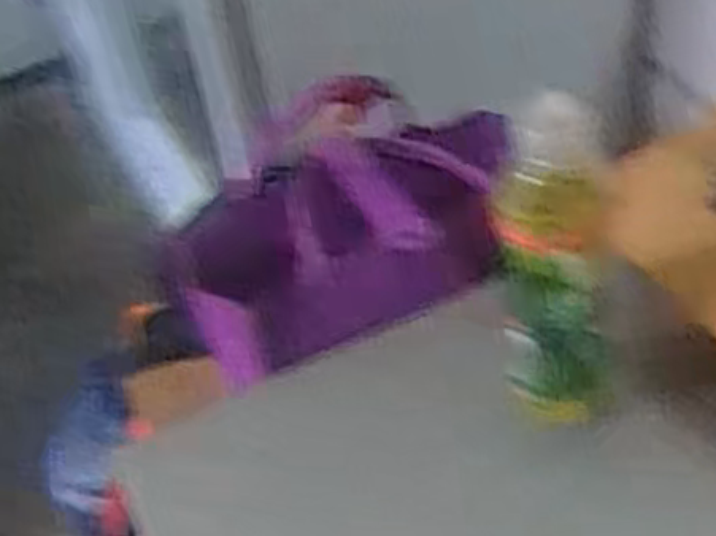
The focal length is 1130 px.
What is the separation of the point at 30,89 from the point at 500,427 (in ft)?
5.12

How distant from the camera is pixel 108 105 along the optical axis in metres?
1.92

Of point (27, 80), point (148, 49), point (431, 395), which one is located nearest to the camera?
point (431, 395)

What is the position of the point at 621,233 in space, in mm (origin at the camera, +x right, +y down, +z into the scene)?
(191, -25, 811)

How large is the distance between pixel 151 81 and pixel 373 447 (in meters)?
1.11

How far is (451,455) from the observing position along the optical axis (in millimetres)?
716

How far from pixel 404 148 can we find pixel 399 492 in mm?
344

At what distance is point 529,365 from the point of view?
2.343 ft

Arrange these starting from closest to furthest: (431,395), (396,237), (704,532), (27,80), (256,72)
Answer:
(704,532), (431,395), (396,237), (256,72), (27,80)

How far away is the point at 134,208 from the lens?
193.6 centimetres

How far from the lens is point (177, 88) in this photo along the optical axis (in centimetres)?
161.7

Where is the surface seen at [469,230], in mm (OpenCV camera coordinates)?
(82, -28, 833)

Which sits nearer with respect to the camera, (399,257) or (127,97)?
(399,257)

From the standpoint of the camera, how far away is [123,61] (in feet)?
5.97

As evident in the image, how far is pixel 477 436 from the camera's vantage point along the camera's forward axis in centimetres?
72.0

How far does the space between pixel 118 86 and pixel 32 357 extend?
1.843 ft

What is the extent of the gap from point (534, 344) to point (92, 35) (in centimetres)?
134.7

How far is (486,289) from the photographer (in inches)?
31.93

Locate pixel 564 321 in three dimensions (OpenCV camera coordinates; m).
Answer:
(0.126, 0.032, 0.683)

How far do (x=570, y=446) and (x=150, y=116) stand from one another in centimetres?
126.5

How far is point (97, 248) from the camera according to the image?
6.656 ft

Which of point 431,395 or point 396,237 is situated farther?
point 396,237
